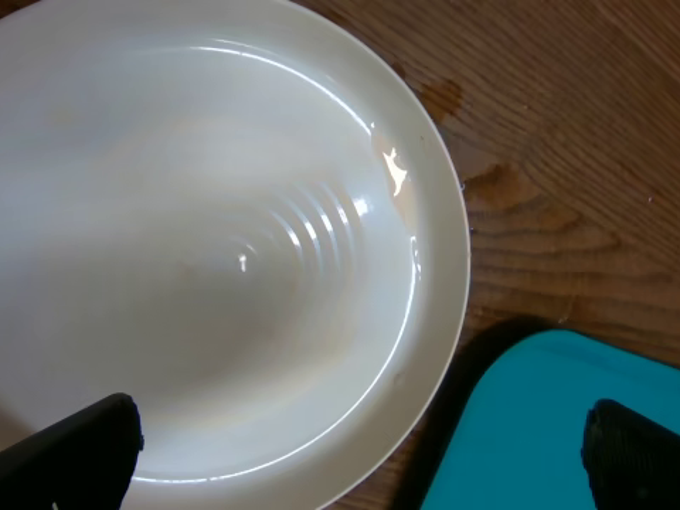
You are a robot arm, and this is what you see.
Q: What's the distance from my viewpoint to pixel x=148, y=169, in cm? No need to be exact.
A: I'd estimate 16 cm.
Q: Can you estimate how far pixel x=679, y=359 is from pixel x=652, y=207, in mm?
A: 109 mm or so.
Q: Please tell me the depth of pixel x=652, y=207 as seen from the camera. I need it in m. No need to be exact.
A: Its depth is about 0.25 m.
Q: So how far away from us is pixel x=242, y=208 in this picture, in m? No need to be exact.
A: Approximately 0.18 m.
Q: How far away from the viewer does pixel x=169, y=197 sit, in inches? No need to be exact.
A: Roughly 7 in.
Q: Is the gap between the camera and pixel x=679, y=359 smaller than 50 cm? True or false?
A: True
